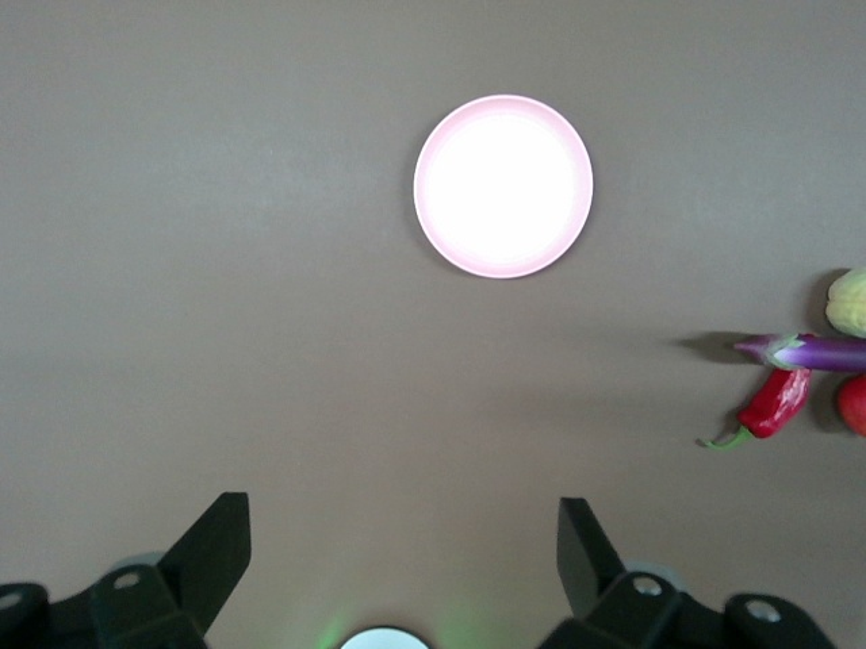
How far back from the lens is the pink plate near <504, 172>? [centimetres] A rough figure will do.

The pink plate near <504, 172> appears at a camera distance of 59 centimetres.

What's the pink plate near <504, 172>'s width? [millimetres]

In reality, the pink plate near <504, 172> is 197 millimetres wide.

